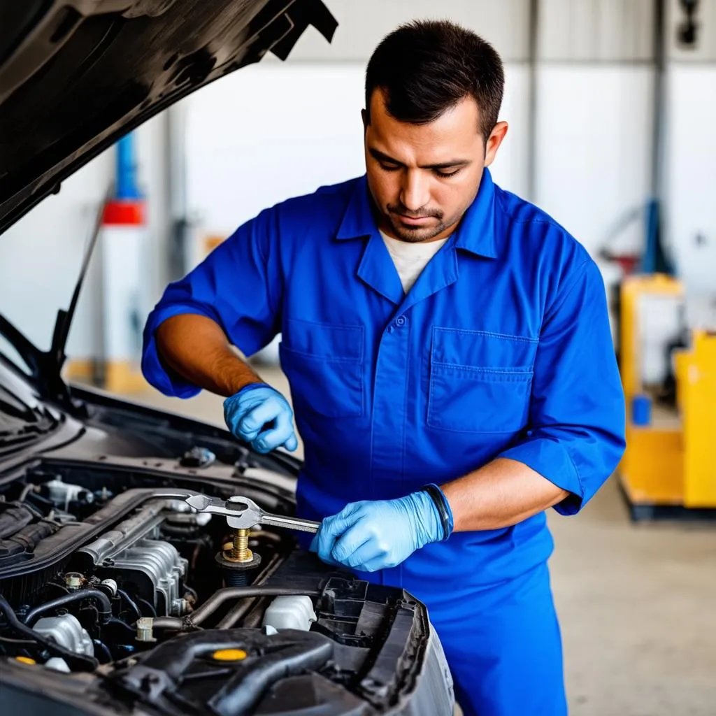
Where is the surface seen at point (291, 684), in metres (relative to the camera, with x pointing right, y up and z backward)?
(-0.08, -0.41, -1.24)

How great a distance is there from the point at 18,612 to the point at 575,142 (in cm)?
715

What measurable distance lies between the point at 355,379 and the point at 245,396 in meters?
0.21

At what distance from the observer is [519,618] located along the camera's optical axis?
6.01 ft

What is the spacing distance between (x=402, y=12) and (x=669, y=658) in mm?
5929

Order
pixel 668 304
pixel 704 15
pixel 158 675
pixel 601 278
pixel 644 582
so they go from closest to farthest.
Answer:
pixel 158 675 → pixel 601 278 → pixel 644 582 → pixel 668 304 → pixel 704 15

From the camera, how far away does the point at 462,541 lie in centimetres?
184

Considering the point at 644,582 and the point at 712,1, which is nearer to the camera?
the point at 644,582

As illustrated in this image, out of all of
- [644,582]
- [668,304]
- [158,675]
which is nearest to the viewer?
[158,675]

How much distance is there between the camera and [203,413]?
255 inches

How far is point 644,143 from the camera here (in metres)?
7.90

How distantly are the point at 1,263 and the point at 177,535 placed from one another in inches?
229

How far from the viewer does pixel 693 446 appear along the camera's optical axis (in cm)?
432

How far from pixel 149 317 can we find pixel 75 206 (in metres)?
5.51

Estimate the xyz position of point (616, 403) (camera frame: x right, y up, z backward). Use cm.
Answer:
(46, -8, -175)

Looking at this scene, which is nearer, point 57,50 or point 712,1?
point 57,50

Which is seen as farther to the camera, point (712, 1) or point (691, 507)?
point (712, 1)

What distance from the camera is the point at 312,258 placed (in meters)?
1.92

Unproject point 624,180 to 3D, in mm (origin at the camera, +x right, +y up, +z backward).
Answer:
(2154, 1437, -7949)

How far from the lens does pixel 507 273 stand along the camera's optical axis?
1.80m

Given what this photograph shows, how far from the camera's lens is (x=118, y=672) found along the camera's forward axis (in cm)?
121

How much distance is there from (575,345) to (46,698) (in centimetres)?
105

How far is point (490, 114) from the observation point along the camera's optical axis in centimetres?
171
